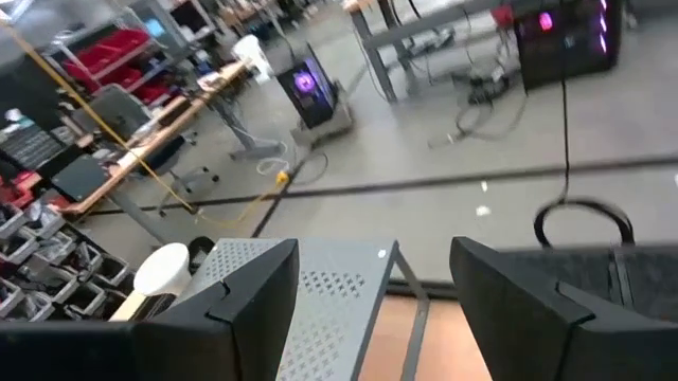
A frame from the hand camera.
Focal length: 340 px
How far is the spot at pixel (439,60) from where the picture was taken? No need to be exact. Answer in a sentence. The spot at pixel (439,60) appears at a camera distance of 293 centimeters.
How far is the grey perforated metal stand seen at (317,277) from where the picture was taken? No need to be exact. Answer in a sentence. The grey perforated metal stand seen at (317,277) appears at a camera distance of 41 centimeters.
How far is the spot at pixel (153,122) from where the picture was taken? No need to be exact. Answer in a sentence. The spot at pixel (153,122) appears at a camera distance of 248 centimeters.
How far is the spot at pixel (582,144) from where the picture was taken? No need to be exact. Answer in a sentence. The spot at pixel (582,144) appears at a camera distance of 159 centimeters.
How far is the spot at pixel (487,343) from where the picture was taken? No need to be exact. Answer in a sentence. The spot at pixel (487,343) appears at a camera distance of 8 centimeters.
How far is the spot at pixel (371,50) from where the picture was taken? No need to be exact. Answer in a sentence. The spot at pixel (371,50) appears at a camera distance of 264 centimeters.
